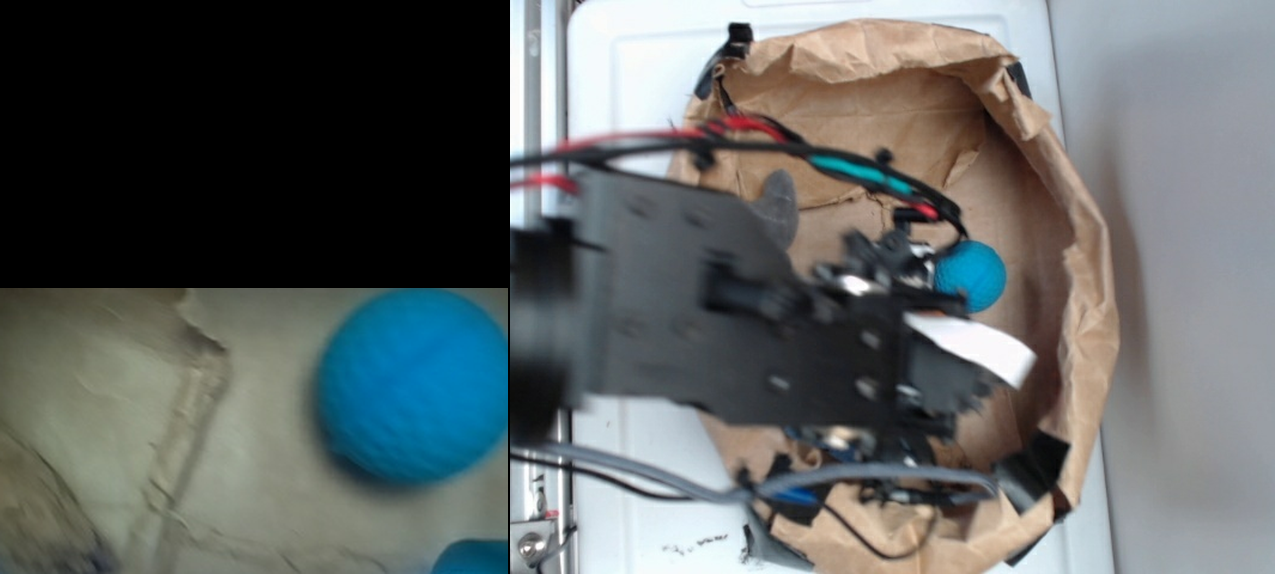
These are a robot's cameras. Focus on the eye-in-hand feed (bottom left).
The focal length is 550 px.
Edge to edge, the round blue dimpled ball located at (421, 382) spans 4.0 cm.
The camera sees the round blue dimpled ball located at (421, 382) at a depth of 9.9 cm.
